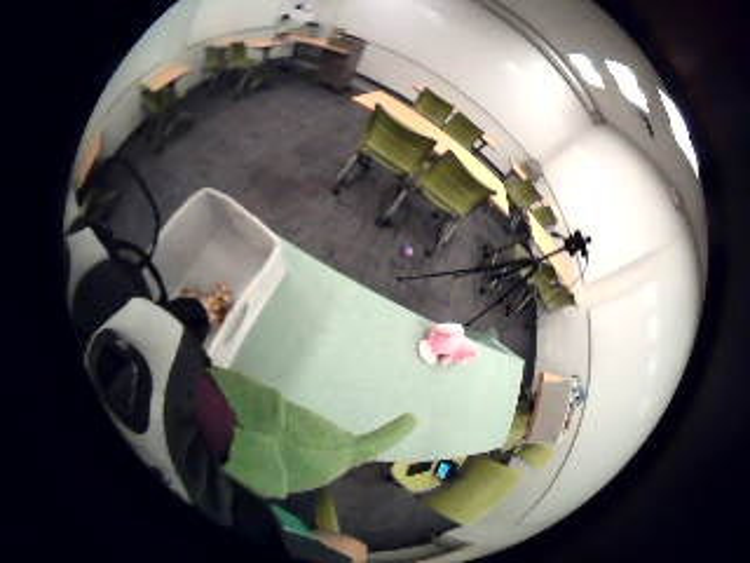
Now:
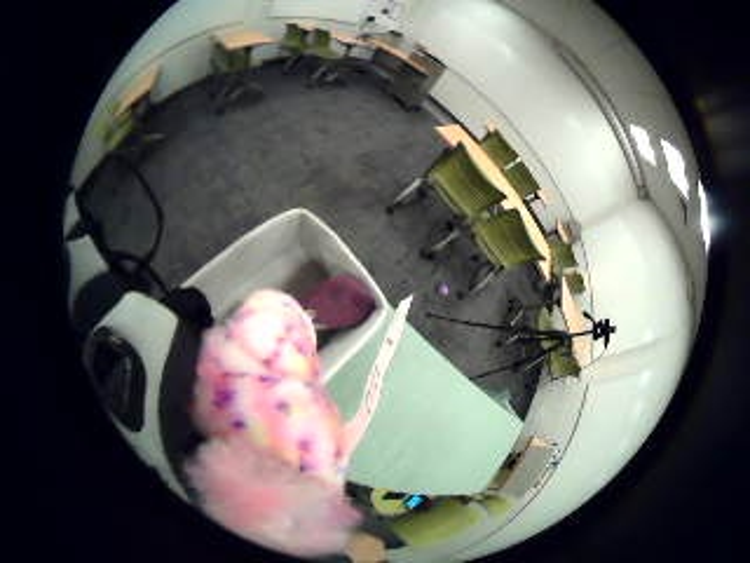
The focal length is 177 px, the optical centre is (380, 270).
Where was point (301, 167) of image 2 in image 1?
[242, 175]
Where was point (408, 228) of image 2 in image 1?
[359, 203]
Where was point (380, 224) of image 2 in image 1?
[329, 205]
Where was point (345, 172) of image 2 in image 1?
[285, 167]
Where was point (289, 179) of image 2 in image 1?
[233, 190]
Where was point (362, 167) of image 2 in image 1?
[301, 158]
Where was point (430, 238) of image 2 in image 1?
[382, 206]
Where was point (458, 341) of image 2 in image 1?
[438, 297]
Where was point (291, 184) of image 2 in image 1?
[236, 193]
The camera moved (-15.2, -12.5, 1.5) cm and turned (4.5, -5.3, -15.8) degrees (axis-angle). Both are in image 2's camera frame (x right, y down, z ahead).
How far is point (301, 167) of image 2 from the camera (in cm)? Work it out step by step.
In image 1: (242, 175)
Lens distortion: too large to triangulate
Estimated depth ≈ 139.4 cm
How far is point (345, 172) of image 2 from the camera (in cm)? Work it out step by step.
In image 1: (285, 167)
Lens distortion: too large to triangulate
Estimated depth ≈ 155.1 cm
